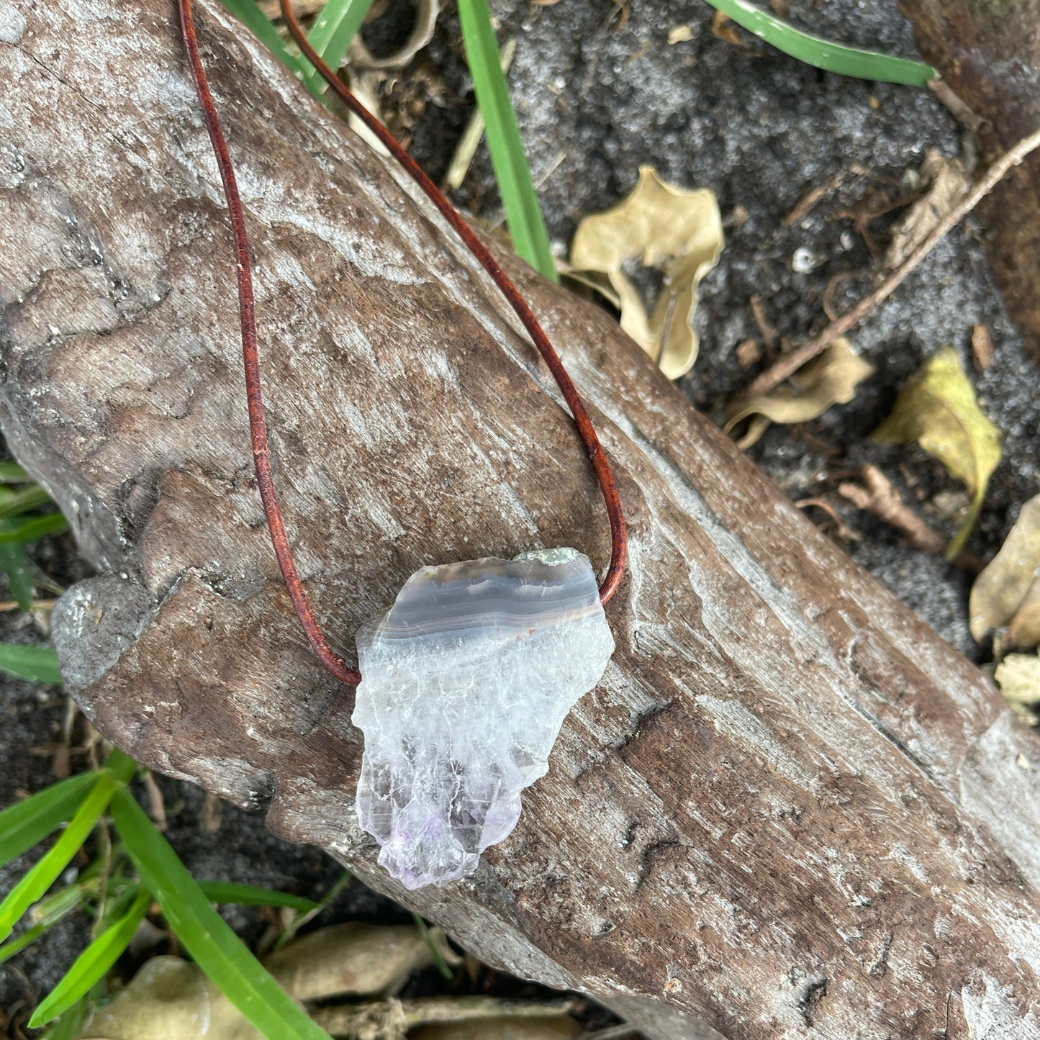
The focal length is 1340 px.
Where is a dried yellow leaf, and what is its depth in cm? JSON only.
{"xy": [948, 430], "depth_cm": 25.0}
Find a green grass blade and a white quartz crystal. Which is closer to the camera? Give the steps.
Green grass blade: at (91, 963), depth: about 21.7 cm
White quartz crystal: at (468, 702), depth: about 18.6 cm
Compare the depths: 18.6 < 21.7
Closer to the camera: white quartz crystal
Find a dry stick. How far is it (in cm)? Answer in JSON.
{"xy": [900, 514], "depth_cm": 25.8}
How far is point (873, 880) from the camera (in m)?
0.195
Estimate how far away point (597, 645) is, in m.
0.186
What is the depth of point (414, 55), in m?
0.250
